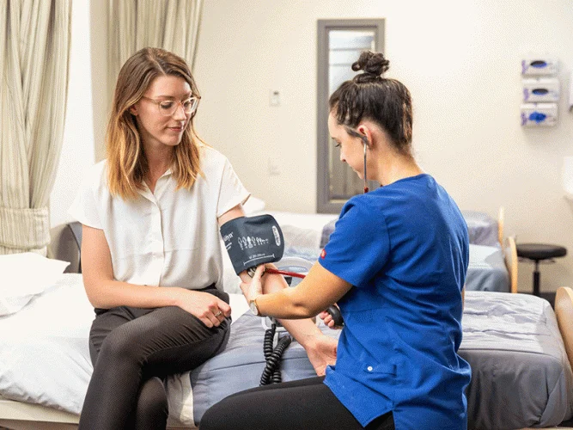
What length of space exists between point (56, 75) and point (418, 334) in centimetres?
216

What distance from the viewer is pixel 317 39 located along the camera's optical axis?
5.52 metres

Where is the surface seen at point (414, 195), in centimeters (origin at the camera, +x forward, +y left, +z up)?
(158, -26, 4)

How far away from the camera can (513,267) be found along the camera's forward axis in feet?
11.2

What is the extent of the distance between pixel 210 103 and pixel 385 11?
1.38m

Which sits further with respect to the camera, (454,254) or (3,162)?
(3,162)

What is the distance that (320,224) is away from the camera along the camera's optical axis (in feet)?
15.5

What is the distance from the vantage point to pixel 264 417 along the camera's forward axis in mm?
1669

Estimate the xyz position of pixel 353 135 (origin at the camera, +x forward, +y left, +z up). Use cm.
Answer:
(167, -14, 17)

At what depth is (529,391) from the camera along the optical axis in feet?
6.79

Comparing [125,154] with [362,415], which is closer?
[362,415]

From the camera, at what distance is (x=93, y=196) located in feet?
7.06

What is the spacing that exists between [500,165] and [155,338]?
13.0 feet

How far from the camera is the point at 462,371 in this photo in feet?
5.45

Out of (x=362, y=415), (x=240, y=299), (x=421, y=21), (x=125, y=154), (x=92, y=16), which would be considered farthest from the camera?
(x=421, y=21)

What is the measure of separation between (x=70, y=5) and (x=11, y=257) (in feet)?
3.66

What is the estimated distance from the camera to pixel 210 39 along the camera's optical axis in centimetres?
562

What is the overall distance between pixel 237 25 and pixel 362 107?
13.5ft

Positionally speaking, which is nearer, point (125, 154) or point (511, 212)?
point (125, 154)

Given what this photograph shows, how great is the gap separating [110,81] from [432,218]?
9.65ft

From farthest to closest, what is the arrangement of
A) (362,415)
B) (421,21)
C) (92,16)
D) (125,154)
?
(421,21) > (92,16) > (125,154) > (362,415)

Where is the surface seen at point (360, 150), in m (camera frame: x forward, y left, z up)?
(1.67, -0.16, 0.14)

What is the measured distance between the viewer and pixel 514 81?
17.7ft
